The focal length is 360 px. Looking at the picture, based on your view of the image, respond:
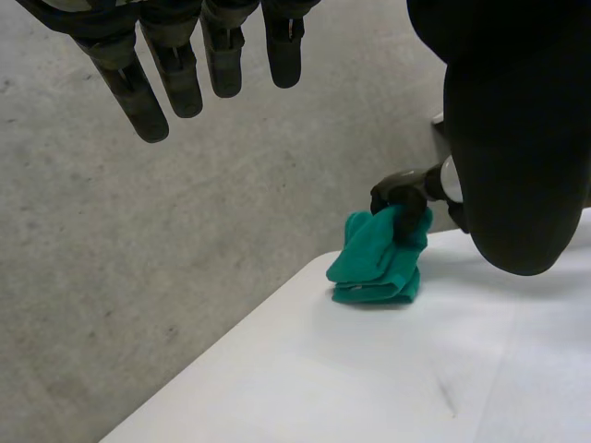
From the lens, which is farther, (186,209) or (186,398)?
(186,209)

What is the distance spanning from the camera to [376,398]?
1.275ft

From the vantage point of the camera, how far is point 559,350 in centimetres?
34.1

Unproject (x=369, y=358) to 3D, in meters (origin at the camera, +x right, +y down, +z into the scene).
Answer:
(0.092, 0.169, 0.455)

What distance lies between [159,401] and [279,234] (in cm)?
45.1

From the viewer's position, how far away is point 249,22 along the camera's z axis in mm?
970

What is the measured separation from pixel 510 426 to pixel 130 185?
669 mm

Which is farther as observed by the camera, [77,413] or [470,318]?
[77,413]

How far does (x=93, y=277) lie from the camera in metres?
0.61

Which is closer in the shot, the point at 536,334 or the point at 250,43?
the point at 536,334

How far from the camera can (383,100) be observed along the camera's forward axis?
4.509ft

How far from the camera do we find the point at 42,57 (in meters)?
0.62

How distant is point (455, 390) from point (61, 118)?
2.340 feet

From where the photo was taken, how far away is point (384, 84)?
1.39m

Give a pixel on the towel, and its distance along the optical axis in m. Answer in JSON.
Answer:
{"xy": [379, 268], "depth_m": 0.586}

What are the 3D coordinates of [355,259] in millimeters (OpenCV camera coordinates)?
(101, 60, 616)

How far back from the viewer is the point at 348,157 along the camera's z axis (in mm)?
1161

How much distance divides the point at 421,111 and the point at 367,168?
0.56 meters
